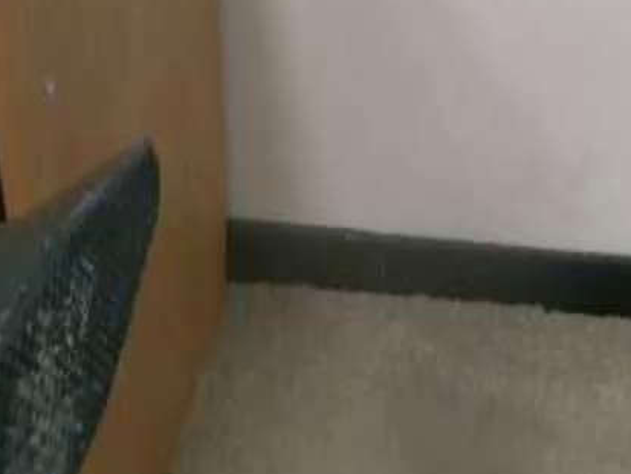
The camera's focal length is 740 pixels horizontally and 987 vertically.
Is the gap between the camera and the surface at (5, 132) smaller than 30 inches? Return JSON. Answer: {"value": true}
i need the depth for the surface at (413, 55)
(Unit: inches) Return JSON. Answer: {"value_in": 26.2}
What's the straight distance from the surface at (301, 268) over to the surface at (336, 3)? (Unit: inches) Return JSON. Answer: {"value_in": 8.3}
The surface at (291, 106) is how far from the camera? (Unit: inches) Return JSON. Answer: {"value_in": 27.7}
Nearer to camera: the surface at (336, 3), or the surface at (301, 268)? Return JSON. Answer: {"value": "surface at (336, 3)"}
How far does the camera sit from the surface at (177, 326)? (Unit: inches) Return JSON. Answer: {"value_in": 24.2}
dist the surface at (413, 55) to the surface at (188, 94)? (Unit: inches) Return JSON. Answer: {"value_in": 8.1}
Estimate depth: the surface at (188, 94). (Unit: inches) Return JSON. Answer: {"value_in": 23.6}
